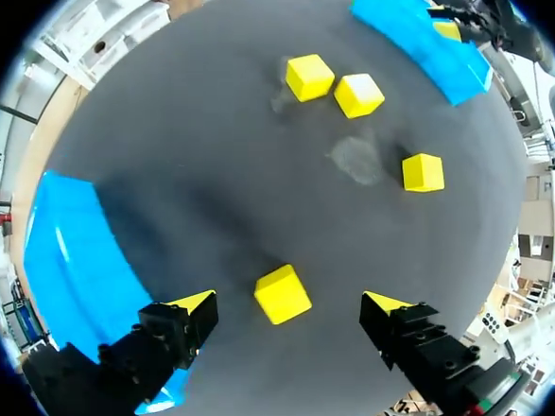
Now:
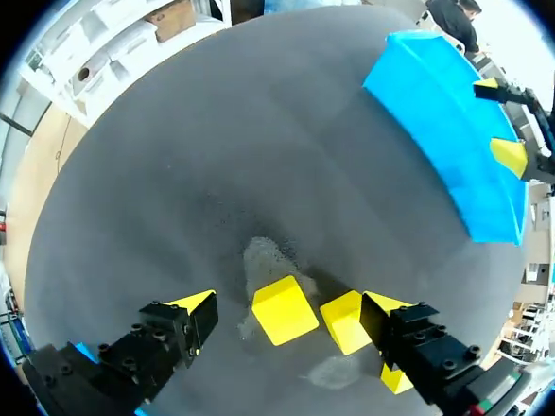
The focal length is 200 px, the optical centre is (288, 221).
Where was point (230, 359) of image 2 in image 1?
[260, 128]
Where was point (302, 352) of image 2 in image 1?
[324, 125]
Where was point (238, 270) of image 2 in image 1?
[275, 68]
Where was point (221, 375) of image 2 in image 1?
[247, 149]
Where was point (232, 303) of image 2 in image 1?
[268, 84]
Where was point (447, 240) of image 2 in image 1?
[427, 93]
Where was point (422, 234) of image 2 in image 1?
[402, 79]
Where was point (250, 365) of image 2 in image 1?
[278, 134]
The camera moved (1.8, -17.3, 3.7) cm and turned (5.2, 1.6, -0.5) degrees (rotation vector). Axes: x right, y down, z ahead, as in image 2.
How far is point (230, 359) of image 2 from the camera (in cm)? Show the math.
Same point in image 1: (260, 128)
Lens distortion: too large to triangulate
Depth by eye ≈ 12.4 cm
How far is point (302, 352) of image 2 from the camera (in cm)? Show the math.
Same point in image 1: (324, 125)
Lens distortion: too large to triangulate
Depth by eye ≈ 13.2 cm
